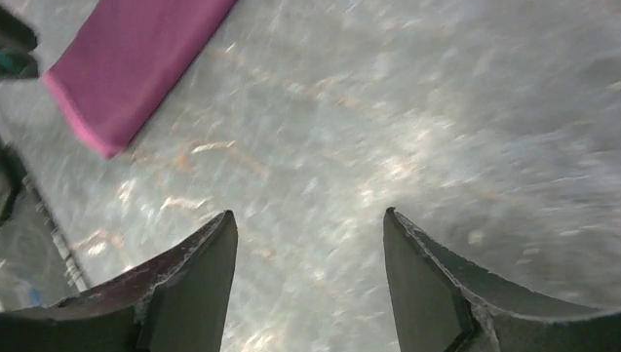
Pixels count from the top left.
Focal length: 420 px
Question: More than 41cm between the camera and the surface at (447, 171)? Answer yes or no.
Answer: No.

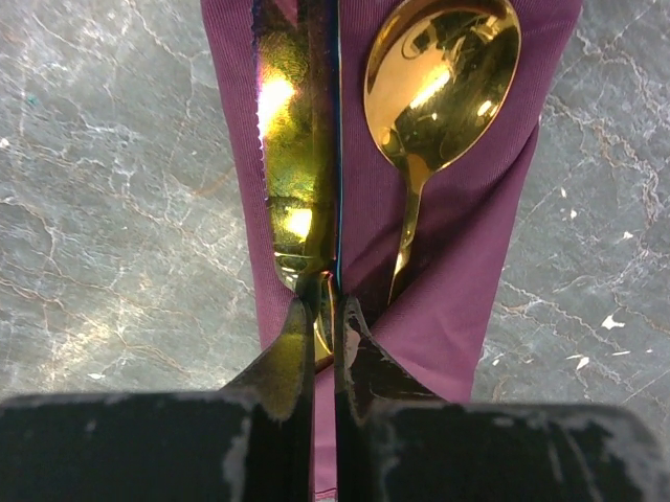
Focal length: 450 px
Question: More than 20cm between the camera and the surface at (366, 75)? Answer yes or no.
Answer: No.

